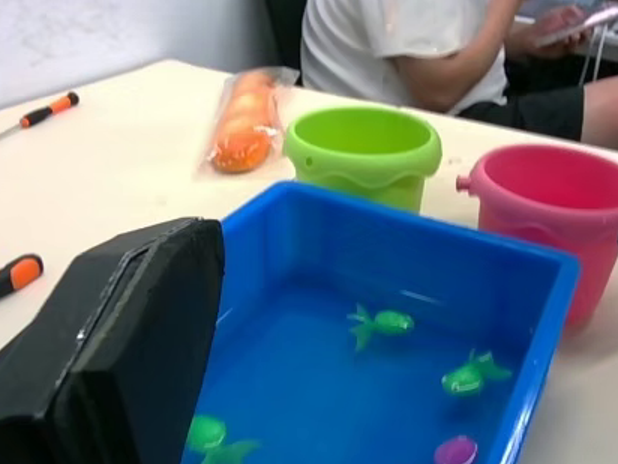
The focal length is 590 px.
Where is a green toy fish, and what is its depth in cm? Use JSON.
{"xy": [387, 323], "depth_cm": 34.6}
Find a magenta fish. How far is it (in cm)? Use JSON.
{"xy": [453, 458], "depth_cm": 25.7}
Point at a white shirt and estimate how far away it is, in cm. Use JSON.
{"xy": [363, 20], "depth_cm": 94.9}
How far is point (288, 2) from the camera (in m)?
0.992
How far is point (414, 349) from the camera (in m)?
0.335
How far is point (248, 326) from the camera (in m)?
0.350
